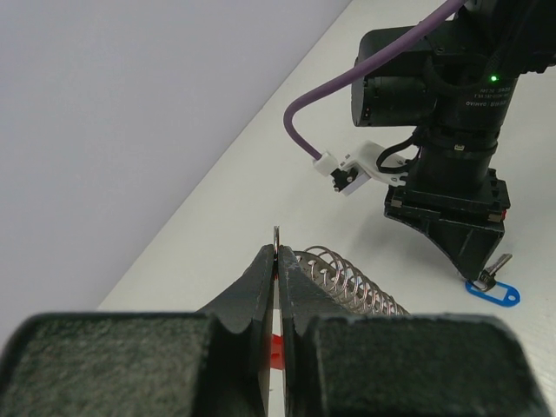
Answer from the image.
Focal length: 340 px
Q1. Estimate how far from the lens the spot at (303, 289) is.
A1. Around 0.095 metres

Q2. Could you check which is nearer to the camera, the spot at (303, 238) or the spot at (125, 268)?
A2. The spot at (303, 238)

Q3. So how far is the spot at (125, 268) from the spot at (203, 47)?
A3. Around 0.464 metres

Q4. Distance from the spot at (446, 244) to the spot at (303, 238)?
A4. Around 0.220 metres

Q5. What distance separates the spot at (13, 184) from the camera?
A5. Around 0.528 metres

